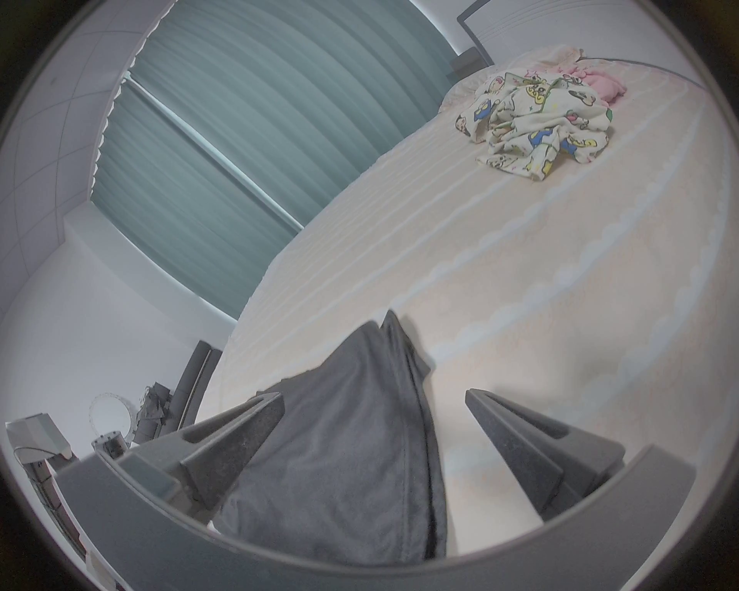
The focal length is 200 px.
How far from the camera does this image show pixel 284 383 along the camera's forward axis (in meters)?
0.272

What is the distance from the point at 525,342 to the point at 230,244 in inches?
84.19

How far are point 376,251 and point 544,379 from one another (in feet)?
0.928

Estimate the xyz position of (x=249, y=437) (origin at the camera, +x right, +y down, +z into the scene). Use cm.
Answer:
(-4.6, 5.5, 6.0)

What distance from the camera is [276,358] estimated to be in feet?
1.159

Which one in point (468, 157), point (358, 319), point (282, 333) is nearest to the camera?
point (358, 319)

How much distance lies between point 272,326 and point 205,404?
1.800 ft

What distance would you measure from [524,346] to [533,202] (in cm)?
15.6

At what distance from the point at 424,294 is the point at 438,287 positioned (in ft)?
0.055

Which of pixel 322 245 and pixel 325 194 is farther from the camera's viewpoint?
pixel 325 194

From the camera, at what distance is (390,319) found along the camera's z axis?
19.3 cm

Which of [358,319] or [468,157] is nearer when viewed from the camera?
[358,319]

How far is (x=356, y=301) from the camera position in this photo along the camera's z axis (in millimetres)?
278

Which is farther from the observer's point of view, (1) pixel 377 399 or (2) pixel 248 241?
(2) pixel 248 241

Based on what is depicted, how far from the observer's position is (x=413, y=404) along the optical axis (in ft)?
0.433

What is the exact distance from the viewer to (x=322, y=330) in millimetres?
295

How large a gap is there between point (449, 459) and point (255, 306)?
92.9cm

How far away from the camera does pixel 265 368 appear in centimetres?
36.1

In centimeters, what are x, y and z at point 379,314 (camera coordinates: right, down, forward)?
(1.2, 2.1, 22.9)

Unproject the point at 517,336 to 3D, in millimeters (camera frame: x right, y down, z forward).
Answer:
(101, 28, 114)

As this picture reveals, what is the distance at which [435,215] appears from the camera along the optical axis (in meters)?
0.269

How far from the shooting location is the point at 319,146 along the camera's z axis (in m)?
1.196

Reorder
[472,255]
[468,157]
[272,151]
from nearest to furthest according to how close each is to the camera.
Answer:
[472,255] → [468,157] → [272,151]
